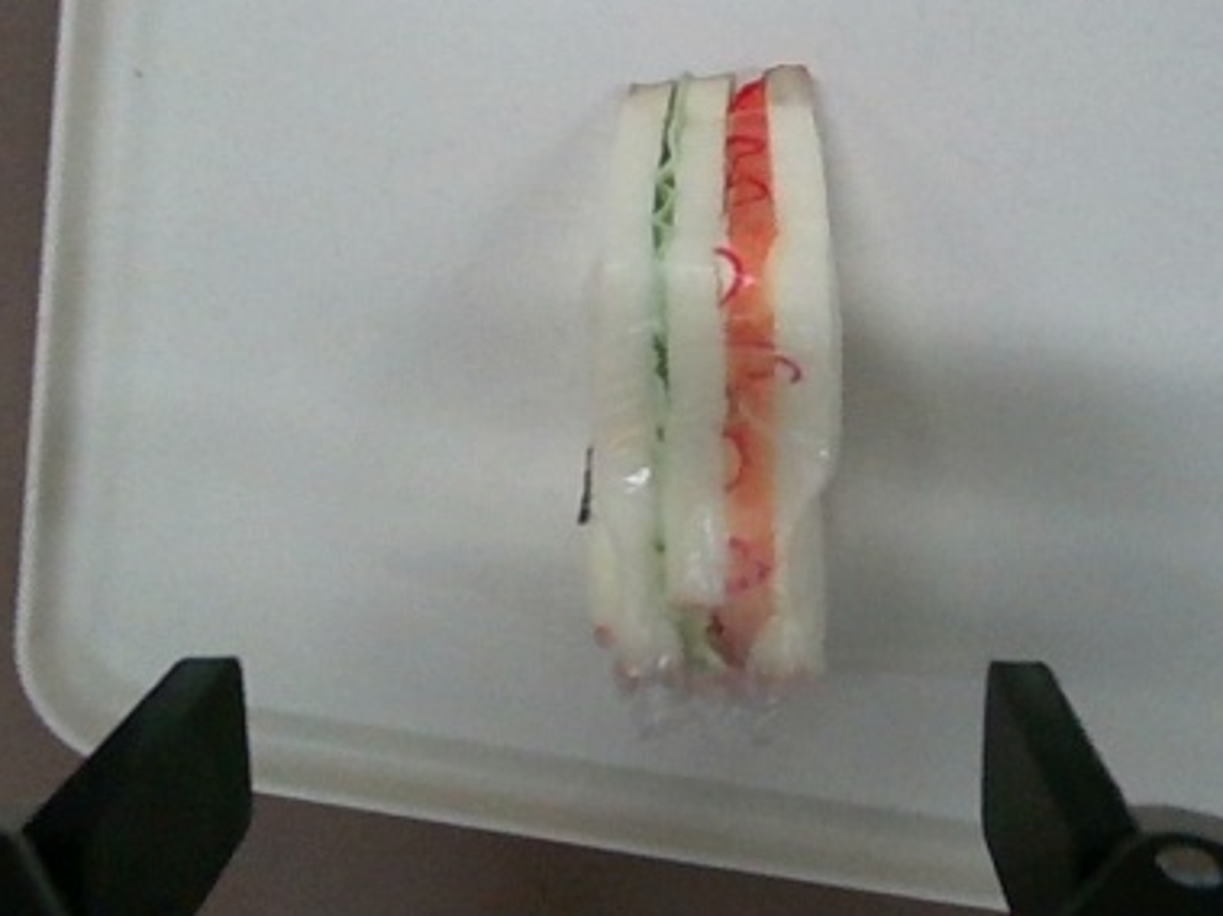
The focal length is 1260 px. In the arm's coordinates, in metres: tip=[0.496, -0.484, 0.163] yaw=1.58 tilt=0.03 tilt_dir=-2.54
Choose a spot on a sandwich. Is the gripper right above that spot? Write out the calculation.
Sandwich: at (717, 378)
Spot straight below the gripper: (666, 463)
Gap right in the image ≈ 0.011 m
Gap up in the image ≈ 0.017 m
Image right, in the arm's axes = (cos(yaw), sin(yaw)) = (cos(1.58), sin(1.58)) = (-0.009, 1.000)
Image up, in the arm's axes = (-sin(yaw), cos(yaw)) = (-1.000, -0.009)
Move = gap right * image right + gap up * image up = 0.011 * (-0.009, 1.000) + 0.017 * (-1.000, -0.009) = (-0.017, 0.011) m
Goal = tip + move = (0.496, -0.484) + (-0.017, 0.011) = (0.479, -0.473) m
Length of the move = sqrt((-0.017)^2 + 0.011^2) = 0.02025 m
Lined up (within 0.02 m)? 0.02025 >= 0.02, so no
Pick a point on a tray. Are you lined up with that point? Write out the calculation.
Tray: at (1195, 327)
Spot straight below the gripper: (666, 463)
Gap right in the image ≈ 0.131 m
Gap up in the image ≈ 0.017 m
Image right, in the arm's axes = (cos(yaw), sin(yaw)) = (cos(1.58), sin(1.58)) = (-0.009, 1.000)
Image up, in the arm's axes = (-sin(yaw), cos(yaw)) = (-1.000, -0.009)
Move = gap right * image right + gap up * image up = 0.131 * (-0.009, 1.000) + 0.017 * (-1.000, -0.009) = (-0.018, 0.131) m
Goal = tip + move = (0.496, -0.484) + (-0.018, 0.131) = (0.478, -0.353) m
Length of the move = sqrt((-0.018)^2 + 0.131^2) = 0.132 m
Lined up (within 0.02 m)? 0.132 >= 0.02, so no
